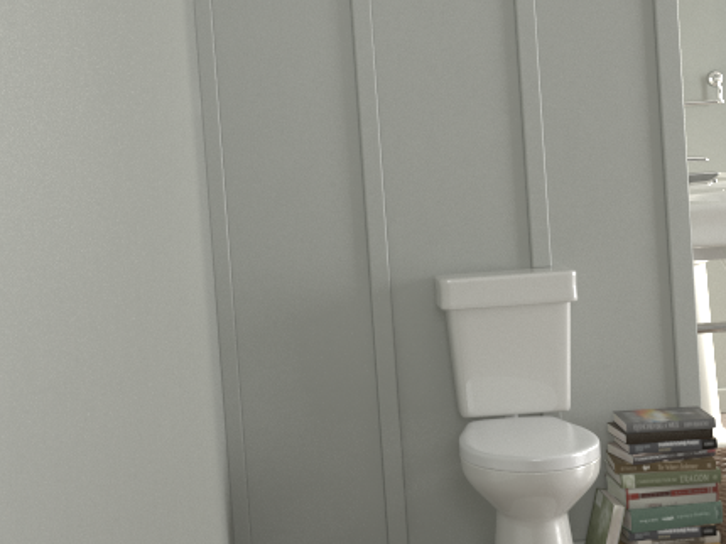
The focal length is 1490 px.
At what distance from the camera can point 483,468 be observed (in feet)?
11.0

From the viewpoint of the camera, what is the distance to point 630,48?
3737mm

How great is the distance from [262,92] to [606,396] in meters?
1.14

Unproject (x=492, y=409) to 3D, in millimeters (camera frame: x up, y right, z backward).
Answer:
(-331, 307, -3696)

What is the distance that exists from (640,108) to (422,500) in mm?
1113

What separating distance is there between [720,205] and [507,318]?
695 mm

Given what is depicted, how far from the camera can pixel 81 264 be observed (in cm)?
92

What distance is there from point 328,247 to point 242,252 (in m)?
0.21

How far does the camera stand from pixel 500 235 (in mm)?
3761

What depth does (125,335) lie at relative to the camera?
1.18 meters

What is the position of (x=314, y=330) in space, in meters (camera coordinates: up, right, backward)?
(-0.14, -0.12, -3.75)

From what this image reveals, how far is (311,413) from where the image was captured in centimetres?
377

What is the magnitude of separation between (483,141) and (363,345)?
0.59 m

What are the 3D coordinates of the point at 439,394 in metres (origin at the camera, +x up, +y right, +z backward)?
(-0.30, 0.19, -3.79)

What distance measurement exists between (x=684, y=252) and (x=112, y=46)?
2.74 meters

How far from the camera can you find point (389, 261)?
3745 mm

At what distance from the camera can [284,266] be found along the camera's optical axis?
12.2 feet

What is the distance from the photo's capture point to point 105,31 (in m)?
1.19
